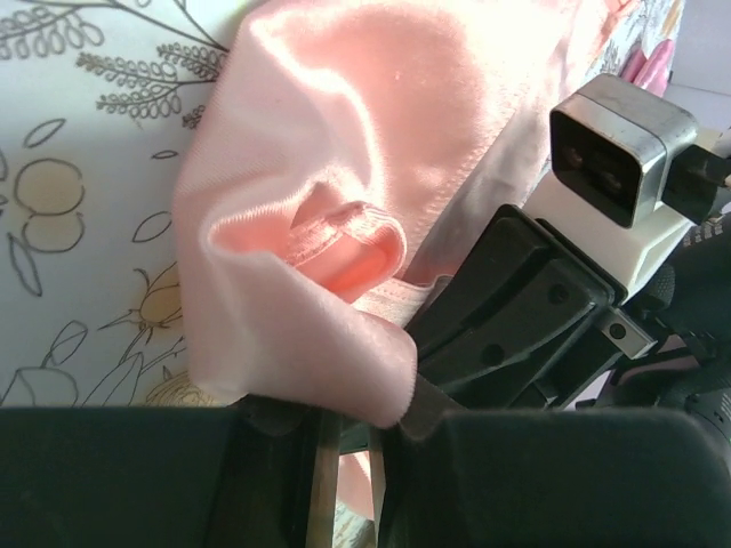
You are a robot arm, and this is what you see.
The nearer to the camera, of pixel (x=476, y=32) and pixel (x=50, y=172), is pixel (x=50, y=172).
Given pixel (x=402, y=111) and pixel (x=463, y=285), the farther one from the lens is pixel (x=463, y=285).
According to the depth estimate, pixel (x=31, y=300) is 0.081 meters from the camera.
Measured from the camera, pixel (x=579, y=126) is 0.148 meters away.
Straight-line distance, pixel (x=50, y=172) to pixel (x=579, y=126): 0.149 meters.
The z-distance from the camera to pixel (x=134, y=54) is 0.075 meters.
